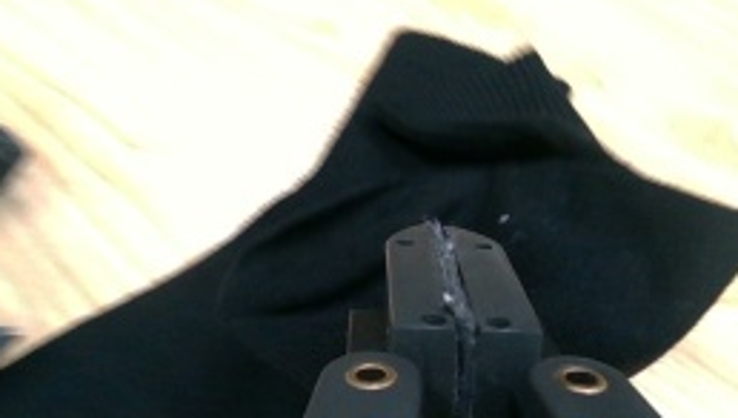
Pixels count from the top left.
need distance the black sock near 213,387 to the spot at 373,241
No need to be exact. 66 mm
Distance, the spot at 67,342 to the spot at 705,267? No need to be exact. 195 mm
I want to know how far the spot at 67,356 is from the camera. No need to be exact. 168 mm
